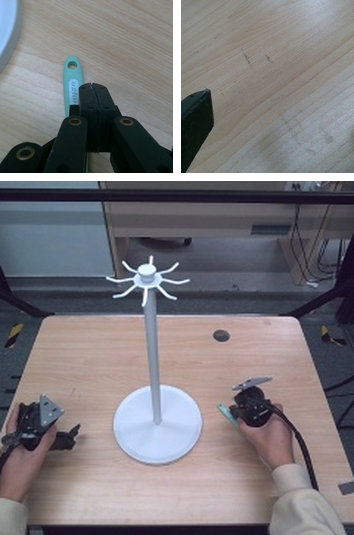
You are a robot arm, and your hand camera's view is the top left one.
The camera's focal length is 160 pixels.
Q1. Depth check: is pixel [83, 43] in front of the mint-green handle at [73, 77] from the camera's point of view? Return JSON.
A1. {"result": false}

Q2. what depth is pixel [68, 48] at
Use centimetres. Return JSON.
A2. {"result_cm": 13.5}

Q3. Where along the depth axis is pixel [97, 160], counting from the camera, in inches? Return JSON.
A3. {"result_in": 3.8}

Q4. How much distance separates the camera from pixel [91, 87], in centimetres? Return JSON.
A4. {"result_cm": 9.8}

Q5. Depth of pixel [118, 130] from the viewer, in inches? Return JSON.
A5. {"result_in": 2.6}

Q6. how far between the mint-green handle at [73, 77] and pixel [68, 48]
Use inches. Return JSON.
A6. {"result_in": 1.3}

